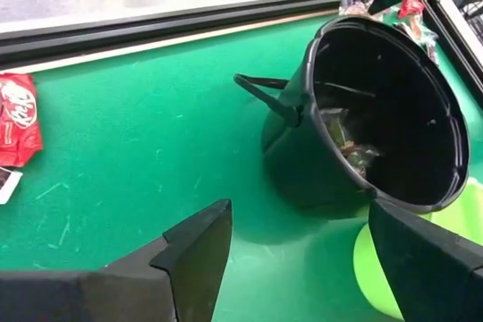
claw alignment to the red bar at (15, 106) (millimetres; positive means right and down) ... -214, -21
